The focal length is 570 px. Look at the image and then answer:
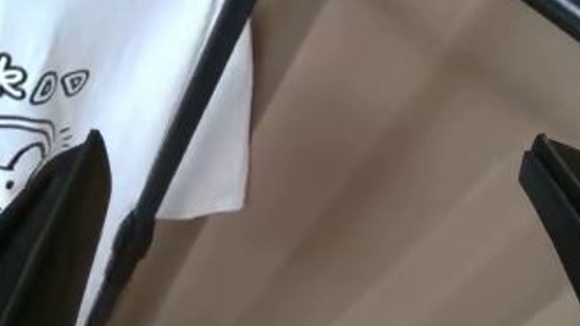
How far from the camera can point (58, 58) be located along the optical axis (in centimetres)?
47.0

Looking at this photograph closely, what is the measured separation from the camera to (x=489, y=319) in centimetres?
68.0

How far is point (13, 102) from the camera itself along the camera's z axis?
474 millimetres

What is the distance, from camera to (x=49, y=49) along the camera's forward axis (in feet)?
1.508

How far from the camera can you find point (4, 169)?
0.501m
